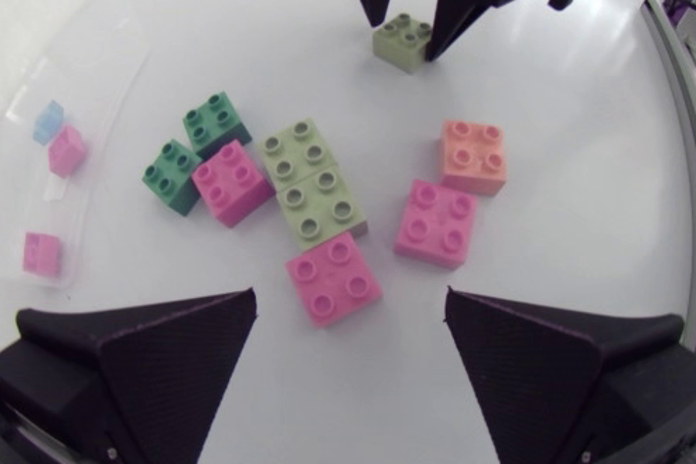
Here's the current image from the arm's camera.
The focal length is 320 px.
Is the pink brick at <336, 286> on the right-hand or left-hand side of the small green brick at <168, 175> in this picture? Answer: Right.
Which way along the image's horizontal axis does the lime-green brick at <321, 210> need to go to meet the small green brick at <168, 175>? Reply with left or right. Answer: Left.
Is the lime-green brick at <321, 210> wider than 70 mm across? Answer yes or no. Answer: No.
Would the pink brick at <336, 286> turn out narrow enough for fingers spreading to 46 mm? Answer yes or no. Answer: Yes.
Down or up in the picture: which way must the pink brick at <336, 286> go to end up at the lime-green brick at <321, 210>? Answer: Up.
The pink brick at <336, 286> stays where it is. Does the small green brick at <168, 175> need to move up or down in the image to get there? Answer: Down.
